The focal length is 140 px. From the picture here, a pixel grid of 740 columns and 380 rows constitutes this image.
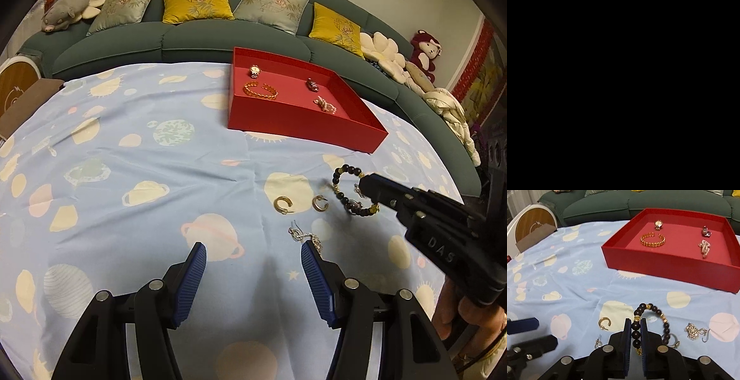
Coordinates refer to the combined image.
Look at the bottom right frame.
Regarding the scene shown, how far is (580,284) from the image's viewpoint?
0.818 ft

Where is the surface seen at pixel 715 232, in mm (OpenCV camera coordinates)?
(248, -146, 293)

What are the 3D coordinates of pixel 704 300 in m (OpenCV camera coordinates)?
(0.116, 0.022, 0.171)

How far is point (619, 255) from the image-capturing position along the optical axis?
0.224m

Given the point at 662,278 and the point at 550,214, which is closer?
the point at 662,278

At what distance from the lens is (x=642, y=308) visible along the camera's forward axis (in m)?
0.156

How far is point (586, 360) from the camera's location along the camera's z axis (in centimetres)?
7.1

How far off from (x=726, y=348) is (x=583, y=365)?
0.517 feet

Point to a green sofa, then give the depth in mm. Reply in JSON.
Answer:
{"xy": [657, 201], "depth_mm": 752}

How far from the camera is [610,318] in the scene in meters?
0.185

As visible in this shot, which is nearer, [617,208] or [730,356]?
[730,356]

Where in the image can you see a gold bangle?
[653, 241]

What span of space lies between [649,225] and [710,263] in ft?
0.878

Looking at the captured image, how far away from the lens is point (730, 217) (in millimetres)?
574

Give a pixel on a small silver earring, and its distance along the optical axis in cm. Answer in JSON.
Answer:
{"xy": [597, 342], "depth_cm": 16.4}

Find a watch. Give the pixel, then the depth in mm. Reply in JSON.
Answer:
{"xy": [658, 224], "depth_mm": 336}

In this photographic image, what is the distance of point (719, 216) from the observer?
26.7cm

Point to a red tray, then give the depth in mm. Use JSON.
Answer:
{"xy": [670, 266], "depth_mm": 191}

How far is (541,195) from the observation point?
1130mm

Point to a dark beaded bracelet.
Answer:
(653,310)

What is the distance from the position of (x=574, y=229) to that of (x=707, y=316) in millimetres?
512

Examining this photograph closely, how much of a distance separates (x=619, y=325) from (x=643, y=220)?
12.15 inches

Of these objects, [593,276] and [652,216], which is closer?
[593,276]
